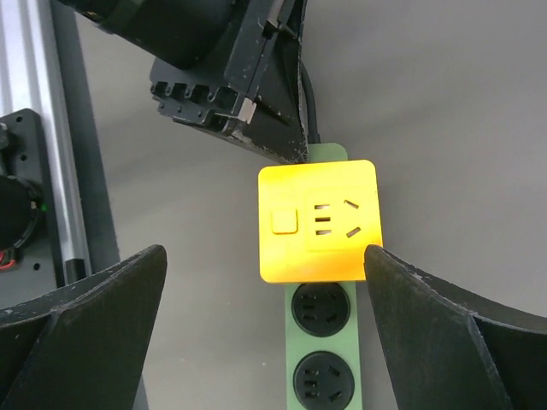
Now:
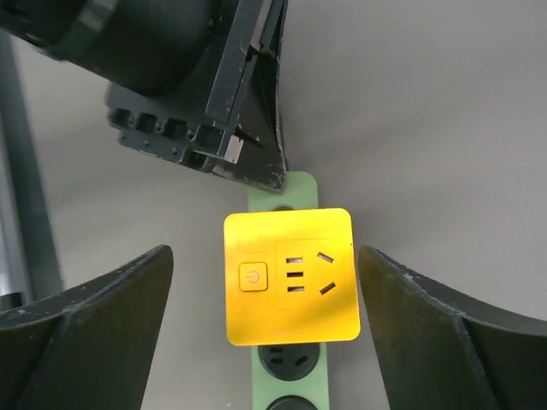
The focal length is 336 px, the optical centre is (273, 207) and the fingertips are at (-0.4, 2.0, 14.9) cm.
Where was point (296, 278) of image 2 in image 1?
[324, 222]
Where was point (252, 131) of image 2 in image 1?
[273, 105]
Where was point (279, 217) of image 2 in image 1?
[309, 168]
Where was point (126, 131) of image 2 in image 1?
[164, 101]
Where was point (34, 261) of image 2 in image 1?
[93, 234]
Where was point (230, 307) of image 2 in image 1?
[263, 247]
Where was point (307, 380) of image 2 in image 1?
[338, 336]
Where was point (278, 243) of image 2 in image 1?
[307, 191]
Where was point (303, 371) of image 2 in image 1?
[335, 327]
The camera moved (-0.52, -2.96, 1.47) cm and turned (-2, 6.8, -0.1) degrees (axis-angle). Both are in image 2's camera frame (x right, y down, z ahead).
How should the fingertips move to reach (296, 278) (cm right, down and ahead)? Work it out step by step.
In image 1: (324, 222)
Lens distortion: small
Corrected for the turn = (324, 222) rotated by (2, -6.8, 0.1) degrees = (284, 210)
Parallax in y = 210 − 278 = -68 px
Pixels from centre = 210 − 207 = 3 px
Depth = (focal length × move down − pixels from centre × move ahead) / parallax = (336 × (-2.96) − 3 × 1.47) / (-68) = (-994.56 − 4.41) / (-68) = -998.97 / (-68) = 14.7 cm
Right of the camera = (x − centre x) × depth / focal length = (296 − 273) × 14.7 / 336 = 1.0 cm
Down from the camera = (y − centre y) × depth / focal length = (278 − 207) × 14.7 / 336 = 3.1 cm
From the fingertips = (right, down, depth) − fingertips = (1.0, 3.1, 14.7) − (-0.4, 2.0, 14.9) = (1.4, 1.1, -0.2) cm
Would the fingertips close on that exact spot? yes
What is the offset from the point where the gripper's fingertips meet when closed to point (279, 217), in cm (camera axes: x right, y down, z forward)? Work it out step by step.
In image 1: (309, 168)
Lens distortion: small
Corrected for the turn = (309, 168) rotated by (2, -6.8, 0.1) degrees = (269, 156)
Parallax in y = 156 − 217 = -61 px
Pixels from centre = 156 − 207 = -51 px
Depth = (focal length × move down − pixels from centre × move ahead) / parallax = (336 × (-2.96) − (-51) × 1.47) / (-61) = (-994.56 − (-74.97)) / (-61) = -919.59 / (-61) = 15.1 cm
Right of the camera = (x − centre x) × depth / focal length = (279 − 273) × 15.1 / 336 = 0.3 cm
Down from the camera = (y − centre y) × depth / focal length = (217 − 207) × 15.1 / 336 = 0.4 cm
From the fingertips = (right, down, depth) − fingertips = (0.3, 0.4, 15.1) − (-0.4, 2.0, 14.9) = (0.7, -1.6, 0.2) cm
Would the fingertips close on that exact spot? maybe
